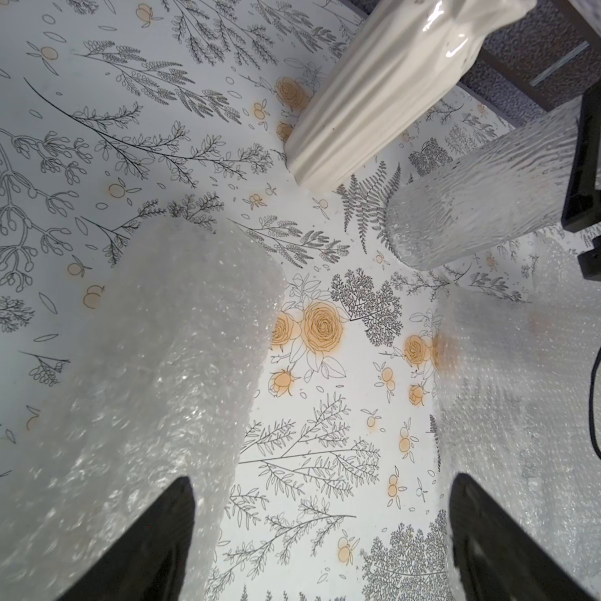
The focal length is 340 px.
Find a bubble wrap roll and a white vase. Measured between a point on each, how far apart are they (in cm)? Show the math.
Bubble wrap roll: at (166, 389), depth: about 14.8 cm
White vase: at (378, 94), depth: about 19.5 cm
Offset in the image plane: about 17.9 cm
Depth offset = 19.5 - 14.8 = 4.7 cm
Distance = sqrt(offset in the image plane^2 + depth offset^2) = sqrt(17.9^2 + 4.7^2) = 18.5 cm
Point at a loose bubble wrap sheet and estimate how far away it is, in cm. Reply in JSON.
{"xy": [534, 389], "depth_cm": 40.6}
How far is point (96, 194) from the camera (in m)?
0.215
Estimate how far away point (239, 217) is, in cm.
26.1
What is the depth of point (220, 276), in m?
0.164
